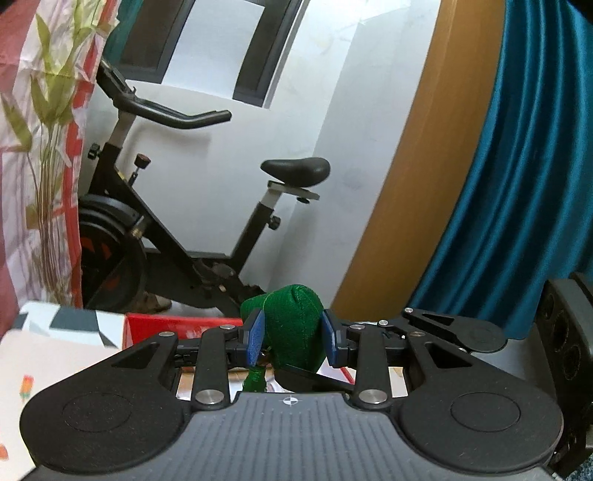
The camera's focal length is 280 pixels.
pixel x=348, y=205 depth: 953 mm
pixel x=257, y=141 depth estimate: 1130 mm
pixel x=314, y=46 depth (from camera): 992 mm
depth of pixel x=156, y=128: 950 mm
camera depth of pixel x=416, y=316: 187 mm
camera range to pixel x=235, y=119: 1055 mm
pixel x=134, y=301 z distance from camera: 950 mm
